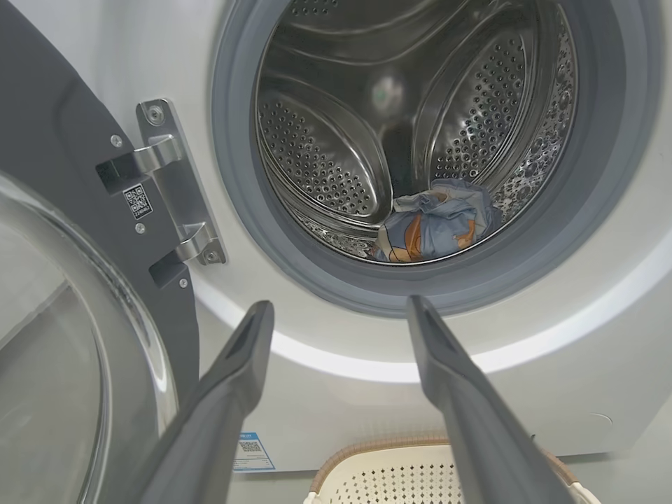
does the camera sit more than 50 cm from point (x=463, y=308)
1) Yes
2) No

2

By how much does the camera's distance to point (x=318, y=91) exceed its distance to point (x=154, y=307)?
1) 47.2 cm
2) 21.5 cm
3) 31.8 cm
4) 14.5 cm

3

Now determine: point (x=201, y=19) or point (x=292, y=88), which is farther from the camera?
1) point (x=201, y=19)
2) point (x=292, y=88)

2

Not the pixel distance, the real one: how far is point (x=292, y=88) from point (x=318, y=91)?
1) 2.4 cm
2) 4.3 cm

2

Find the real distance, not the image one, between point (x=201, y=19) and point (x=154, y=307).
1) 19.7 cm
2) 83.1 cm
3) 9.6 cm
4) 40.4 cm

1

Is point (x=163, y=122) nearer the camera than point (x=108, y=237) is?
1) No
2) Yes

1

